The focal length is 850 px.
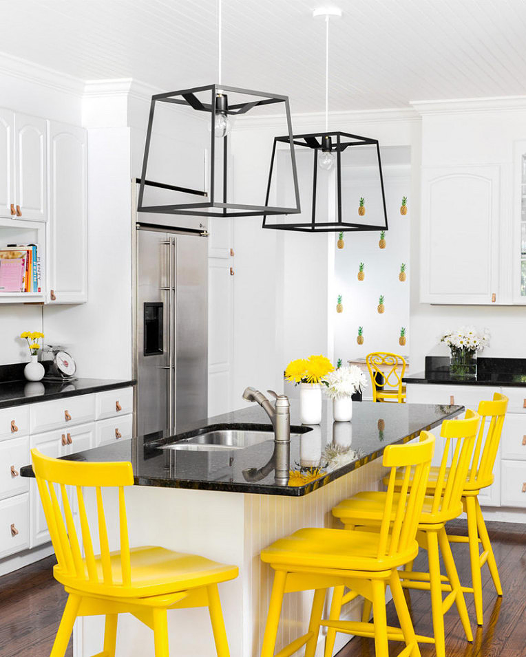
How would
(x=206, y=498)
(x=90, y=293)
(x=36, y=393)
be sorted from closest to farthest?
(x=206, y=498) < (x=36, y=393) < (x=90, y=293)

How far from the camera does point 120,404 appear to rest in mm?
5082

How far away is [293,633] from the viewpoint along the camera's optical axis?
119 inches

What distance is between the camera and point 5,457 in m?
4.21

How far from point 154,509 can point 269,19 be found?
2.41 metres

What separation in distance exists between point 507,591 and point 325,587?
1736 millimetres

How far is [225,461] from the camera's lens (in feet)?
9.00

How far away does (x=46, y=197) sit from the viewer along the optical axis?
4914 millimetres

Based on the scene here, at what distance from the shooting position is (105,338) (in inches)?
209

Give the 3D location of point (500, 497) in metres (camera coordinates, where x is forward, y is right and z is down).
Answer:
(5.33, 1.49, 1.06)

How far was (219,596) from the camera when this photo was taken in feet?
8.70

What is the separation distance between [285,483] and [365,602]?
1438 millimetres

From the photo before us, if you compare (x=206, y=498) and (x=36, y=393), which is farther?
(x=36, y=393)

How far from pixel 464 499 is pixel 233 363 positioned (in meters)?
2.93

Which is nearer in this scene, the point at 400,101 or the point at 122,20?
the point at 122,20

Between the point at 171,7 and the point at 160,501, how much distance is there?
2.28m

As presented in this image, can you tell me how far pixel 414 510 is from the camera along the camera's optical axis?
270 cm

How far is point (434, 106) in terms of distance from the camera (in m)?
5.75

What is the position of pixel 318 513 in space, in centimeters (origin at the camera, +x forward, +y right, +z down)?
(325, 21, 71)

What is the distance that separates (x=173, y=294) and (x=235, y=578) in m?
3.12

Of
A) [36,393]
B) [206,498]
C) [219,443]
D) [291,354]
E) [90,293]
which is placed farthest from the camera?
[291,354]

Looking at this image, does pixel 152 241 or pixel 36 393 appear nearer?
pixel 36 393

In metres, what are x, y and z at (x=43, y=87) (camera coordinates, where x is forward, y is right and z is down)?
(4.99, -1.29, -1.42)
